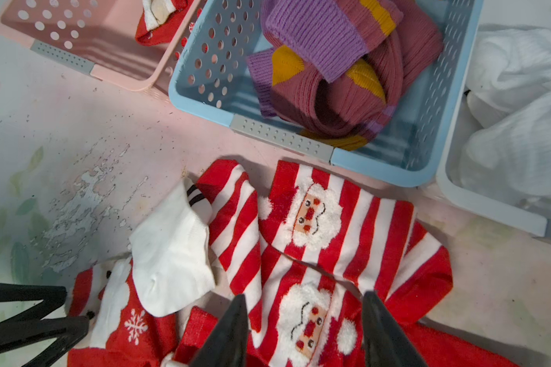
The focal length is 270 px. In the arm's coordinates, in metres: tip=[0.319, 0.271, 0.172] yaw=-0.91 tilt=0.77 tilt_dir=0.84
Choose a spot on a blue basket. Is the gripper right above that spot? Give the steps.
Blue basket: pixel (212, 90)
Going straight down, the gripper lands at: (327, 264)
Gap right in the image ≈ -0.108 m
Gap up in the image ≈ 0.150 m
Image right, in the arm's axes = (cos(yaw), sin(yaw)) = (cos(-0.91), sin(-0.91)) = (0.614, -0.790)
Image up, in the arm's axes = (-sin(yaw), cos(yaw)) = (0.790, 0.614)
Move = gap right * image right + gap up * image up = -0.108 * (0.614, -0.790) + 0.150 * (0.790, 0.614) = (0.052, 0.177) m
New position = tip + move = (0.319, 0.271) + (0.052, 0.177) = (0.371, 0.448) m
Distance to move = sqrt(0.052^2 + 0.177^2) = 0.184 m
Lined up (within 0.02 m)? 0.184 >= 0.02, so no
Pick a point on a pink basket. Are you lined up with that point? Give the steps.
Pink basket: pixel (73, 10)
Going straight down, the gripper lands at: (327, 264)
Gap right in the image ≈ -0.296 m
Gap up in the image ≈ 0.262 m
Image right, in the arm's axes = (cos(yaw), sin(yaw)) = (cos(-0.91), sin(-0.91)) = (0.614, -0.790)
Image up, in the arm's axes = (-sin(yaw), cos(yaw)) = (0.790, 0.614)
Move = gap right * image right + gap up * image up = -0.296 * (0.614, -0.790) + 0.262 * (0.790, 0.614) = (0.025, 0.395) m
New position = tip + move = (0.319, 0.271) + (0.025, 0.395) = (0.344, 0.666) m
Distance to move = sqrt(0.025^2 + 0.395^2) = 0.396 m
Lined up (within 0.02 m)? 0.396 >= 0.02, so no
